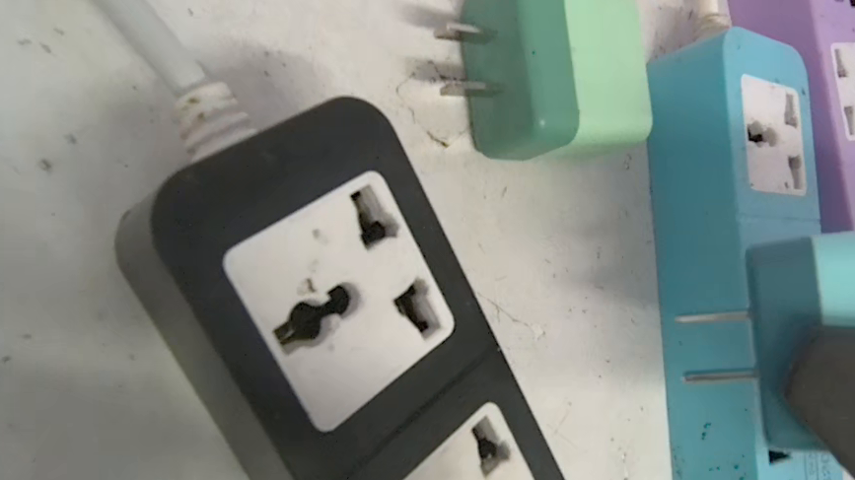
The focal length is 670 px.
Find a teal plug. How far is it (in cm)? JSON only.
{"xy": [551, 82], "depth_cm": 16.1}
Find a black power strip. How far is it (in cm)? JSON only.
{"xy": [288, 262], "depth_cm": 11.5}
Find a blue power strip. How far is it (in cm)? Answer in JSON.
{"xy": [729, 148], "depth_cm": 19.8}
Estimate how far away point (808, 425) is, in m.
0.130
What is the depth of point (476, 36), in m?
0.166
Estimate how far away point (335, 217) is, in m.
0.121
